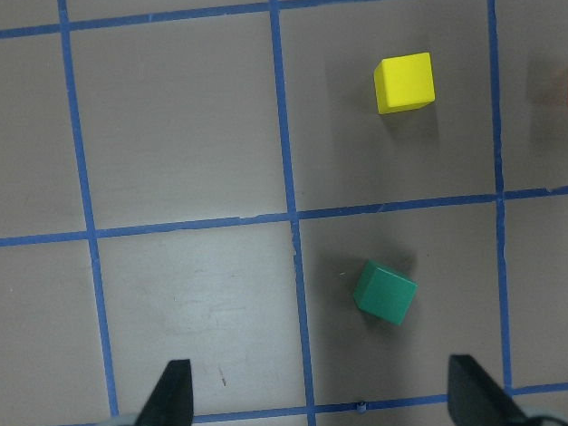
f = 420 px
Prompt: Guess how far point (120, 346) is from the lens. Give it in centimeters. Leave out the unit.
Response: 50.7

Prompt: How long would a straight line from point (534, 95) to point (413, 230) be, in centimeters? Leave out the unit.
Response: 20.5

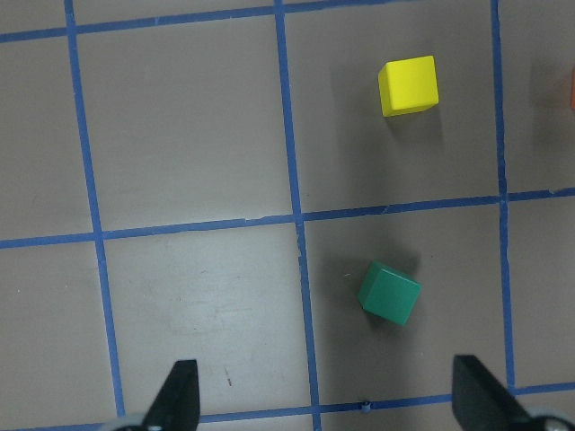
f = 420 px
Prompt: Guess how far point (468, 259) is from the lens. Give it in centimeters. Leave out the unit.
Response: 49.5

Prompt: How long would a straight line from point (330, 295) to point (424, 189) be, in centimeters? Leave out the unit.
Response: 16.9

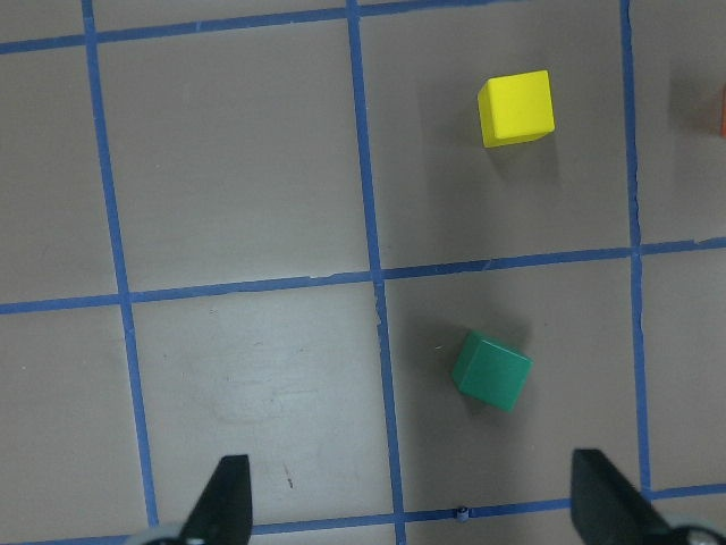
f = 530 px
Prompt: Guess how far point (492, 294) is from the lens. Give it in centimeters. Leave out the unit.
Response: 49.3

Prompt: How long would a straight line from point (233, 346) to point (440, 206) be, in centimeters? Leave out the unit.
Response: 23.6

